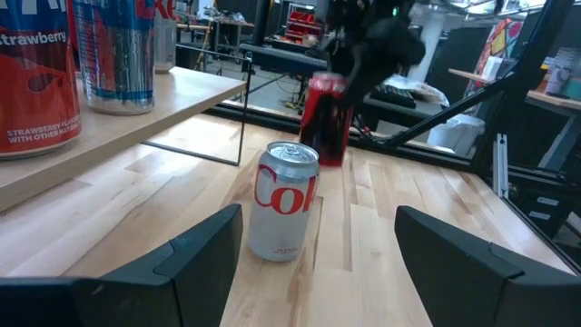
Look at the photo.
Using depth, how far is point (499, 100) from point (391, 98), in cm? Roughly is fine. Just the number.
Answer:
39
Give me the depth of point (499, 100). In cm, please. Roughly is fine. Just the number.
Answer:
65
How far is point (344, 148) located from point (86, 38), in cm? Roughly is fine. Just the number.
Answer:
30
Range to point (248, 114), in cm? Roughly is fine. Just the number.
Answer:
77
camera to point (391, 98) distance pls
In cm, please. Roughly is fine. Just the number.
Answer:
102
